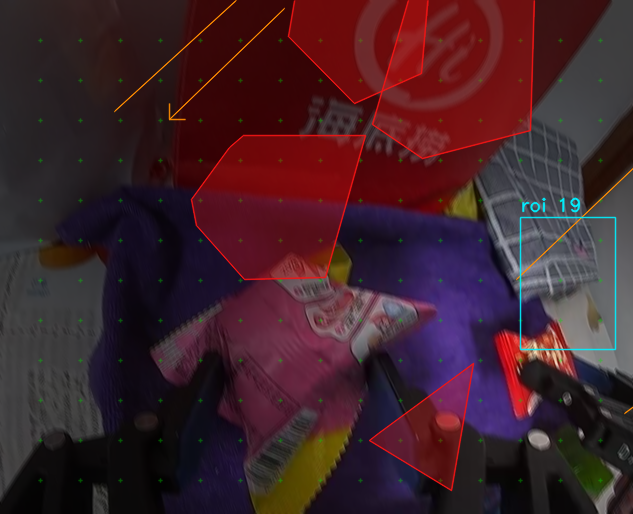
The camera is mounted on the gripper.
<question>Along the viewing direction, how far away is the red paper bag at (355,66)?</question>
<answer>13.5 centimetres.</answer>
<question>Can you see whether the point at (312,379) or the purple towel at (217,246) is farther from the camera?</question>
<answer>The purple towel at (217,246).</answer>
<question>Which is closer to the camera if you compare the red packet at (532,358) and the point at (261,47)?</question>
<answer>The point at (261,47).</answer>
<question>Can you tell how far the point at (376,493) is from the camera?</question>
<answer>14.3 centimetres.</answer>
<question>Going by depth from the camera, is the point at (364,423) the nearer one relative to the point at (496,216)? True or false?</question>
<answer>True.</answer>
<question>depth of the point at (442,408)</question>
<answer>18.7 centimetres.</answer>
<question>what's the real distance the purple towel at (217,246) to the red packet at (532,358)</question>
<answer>20.0 centimetres.</answer>
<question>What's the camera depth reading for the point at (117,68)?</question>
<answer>12.2 centimetres.</answer>
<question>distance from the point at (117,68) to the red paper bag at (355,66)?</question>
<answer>11.9 centimetres.</answer>
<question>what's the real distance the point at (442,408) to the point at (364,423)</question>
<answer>6.3 centimetres.</answer>
